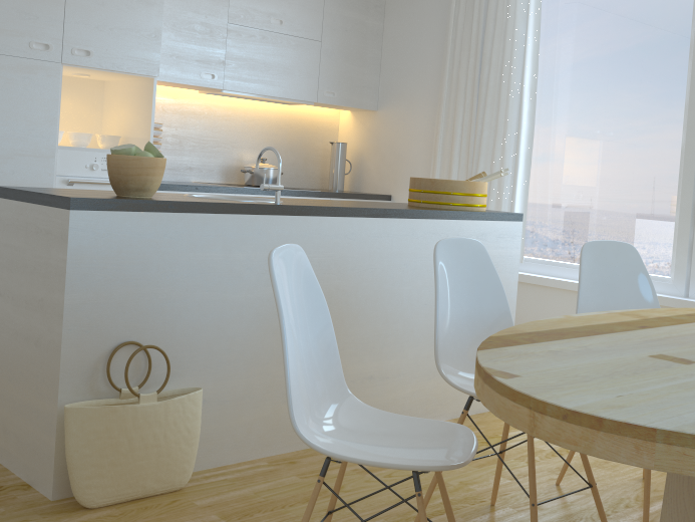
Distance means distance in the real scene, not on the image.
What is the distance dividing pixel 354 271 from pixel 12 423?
1409 mm

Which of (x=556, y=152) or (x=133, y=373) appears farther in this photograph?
(x=556, y=152)

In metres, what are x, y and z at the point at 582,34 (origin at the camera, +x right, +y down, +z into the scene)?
(1.41, -1.36, 5.37)

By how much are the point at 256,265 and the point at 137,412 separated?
2.36 ft

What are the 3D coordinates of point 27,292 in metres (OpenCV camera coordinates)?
(-1.06, 0.11, 2.89)

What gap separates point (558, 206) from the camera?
552cm

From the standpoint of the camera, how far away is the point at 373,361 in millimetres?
3740

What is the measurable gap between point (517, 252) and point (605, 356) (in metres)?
2.41

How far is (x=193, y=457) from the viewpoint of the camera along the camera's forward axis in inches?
117

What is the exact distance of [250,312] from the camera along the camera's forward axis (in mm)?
3239

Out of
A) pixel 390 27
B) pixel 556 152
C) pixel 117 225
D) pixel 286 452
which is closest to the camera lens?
pixel 117 225

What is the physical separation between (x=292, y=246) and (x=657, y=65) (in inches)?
140

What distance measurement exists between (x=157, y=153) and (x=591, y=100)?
3182mm

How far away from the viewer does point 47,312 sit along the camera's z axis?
9.14ft

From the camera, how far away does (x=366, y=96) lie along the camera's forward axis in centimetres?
634

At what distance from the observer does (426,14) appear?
20.0ft

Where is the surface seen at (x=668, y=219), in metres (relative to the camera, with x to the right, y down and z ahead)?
(1.76, -0.24, 5.04)

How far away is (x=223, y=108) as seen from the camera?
234 inches

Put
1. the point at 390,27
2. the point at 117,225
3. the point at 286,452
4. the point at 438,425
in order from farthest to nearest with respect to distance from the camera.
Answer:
the point at 390,27, the point at 286,452, the point at 117,225, the point at 438,425

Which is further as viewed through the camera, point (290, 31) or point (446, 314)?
point (290, 31)

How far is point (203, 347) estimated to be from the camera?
10.2ft

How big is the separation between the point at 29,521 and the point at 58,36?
107 inches

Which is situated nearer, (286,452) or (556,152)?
(286,452)
